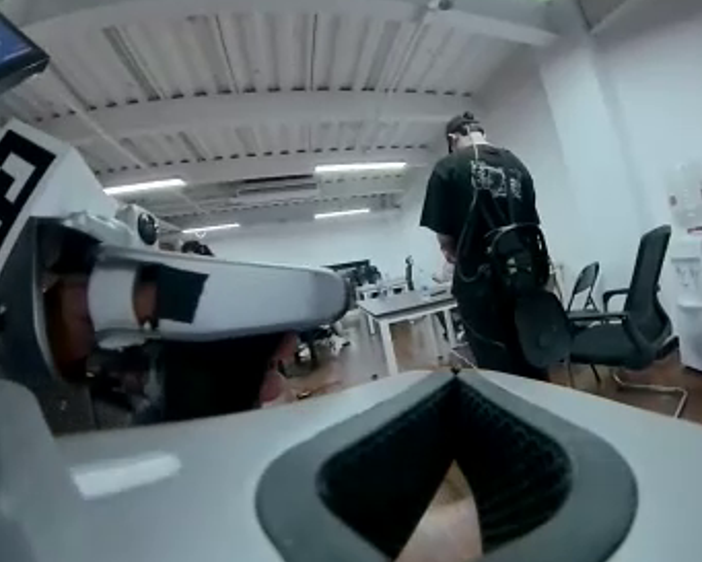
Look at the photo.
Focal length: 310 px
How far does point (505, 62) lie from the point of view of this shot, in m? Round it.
2.29 m
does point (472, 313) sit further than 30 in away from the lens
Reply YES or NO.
YES
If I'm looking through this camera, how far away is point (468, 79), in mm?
2604 mm
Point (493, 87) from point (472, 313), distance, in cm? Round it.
284 cm
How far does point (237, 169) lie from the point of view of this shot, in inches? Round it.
166 in
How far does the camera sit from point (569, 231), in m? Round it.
2.17 m
